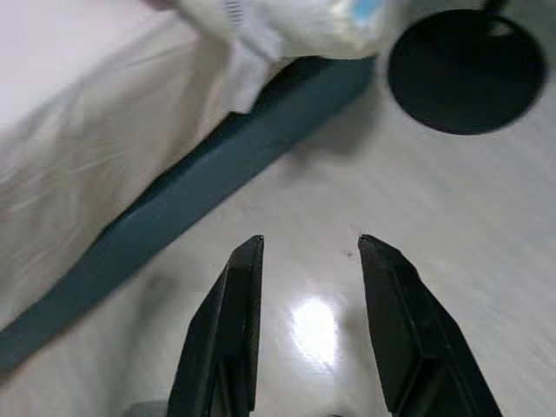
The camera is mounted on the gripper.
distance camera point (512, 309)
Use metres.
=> 0.635
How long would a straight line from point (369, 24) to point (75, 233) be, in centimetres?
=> 48.0
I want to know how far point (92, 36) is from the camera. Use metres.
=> 0.395
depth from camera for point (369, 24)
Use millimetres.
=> 372
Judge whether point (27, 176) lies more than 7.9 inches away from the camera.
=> Yes
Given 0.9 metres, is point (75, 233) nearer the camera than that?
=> Yes
